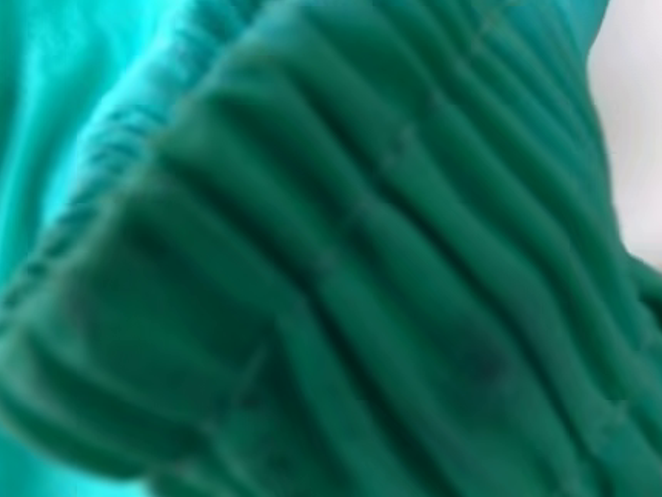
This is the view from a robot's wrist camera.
Q1. Using depth, how far is point <402, 465> from point <461, 430> in millimetres?
A1. 7

Q2. Has point <510, 491> got more than 100 millimeters of space between it and the camera?
A2. Nope

Q3. I'd like the distance from the camera to point <402, 465>. Report lengths in millimetres.
A3. 57

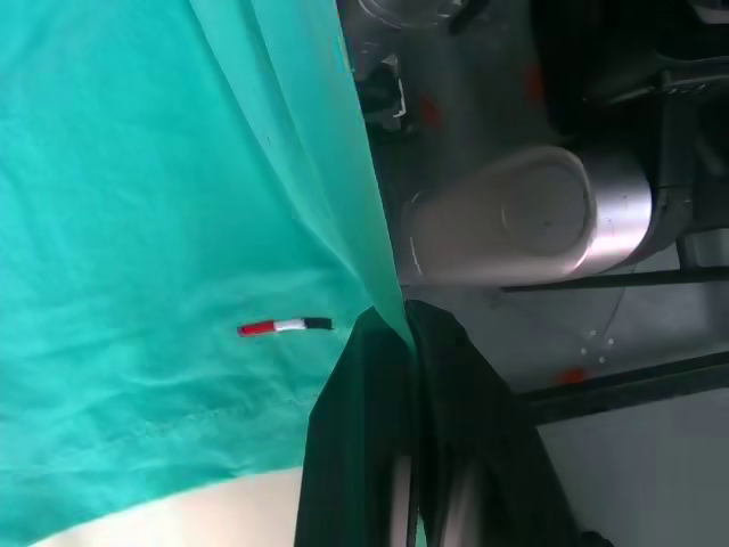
Q4. Using depth, how far is point <70, 130> from point <117, 259> in millimetres?
A4. 47

Q5. Has point <655, 195> got more than 200 millimeters of space between it and the camera?
A5. Yep

Q6. I'd like the distance from the camera to point <155, 350>. Report lengths in millimetres.
A6. 160

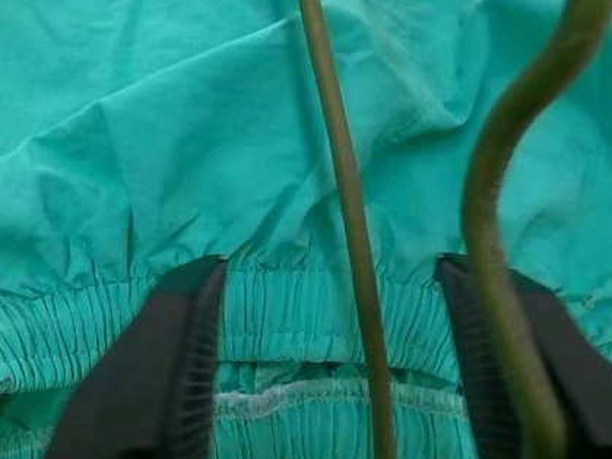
Q7. Using depth, how far is point <145, 88> from point <29, 222> in millimetres?
A7. 36

Q8. Has point <438, 271> got more than 50 millimeters of space between it and the camera?
A8. Yep

Q9. I'd like the distance from the camera to point <190, 250>. Report lengths in millimetres.
A9. 124

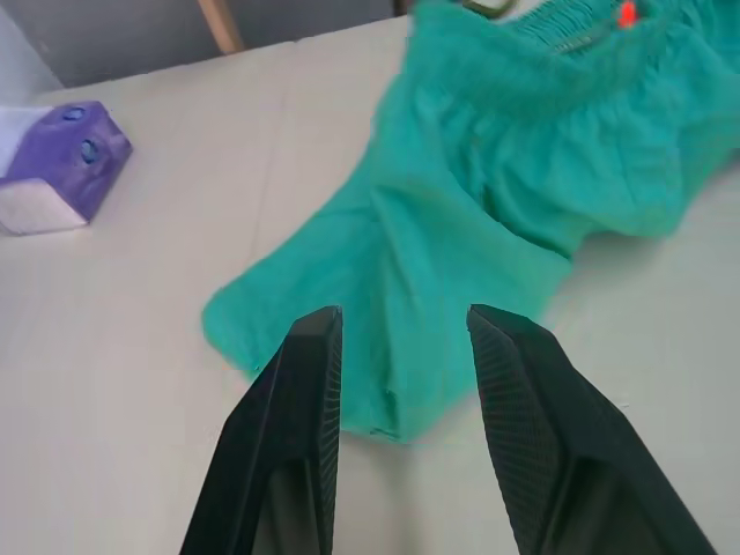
Q10. Using depth, how far is point <540, 355> from point <121, 150> in millimetres?
A10. 531

Q11. Has point <121, 150> got more than 1000 millimeters of space between it and the camera?
A11. Nope

Q12. I'd like the distance from the camera to point <112, 131>. Report lengths in millimetres.
A12. 471

